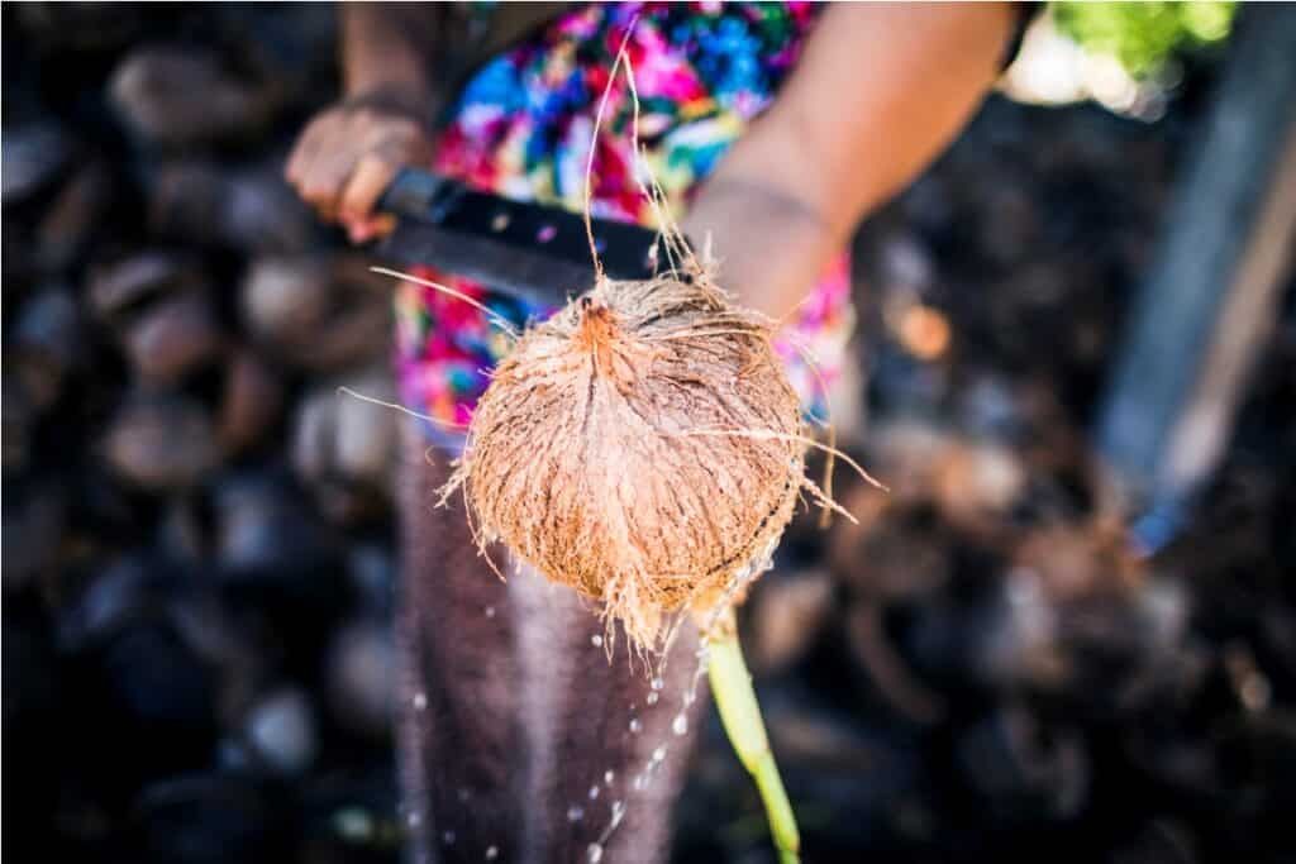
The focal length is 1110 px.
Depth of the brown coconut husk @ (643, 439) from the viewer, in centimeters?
44.2 centimeters.
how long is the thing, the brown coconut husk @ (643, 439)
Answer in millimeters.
245 millimeters.
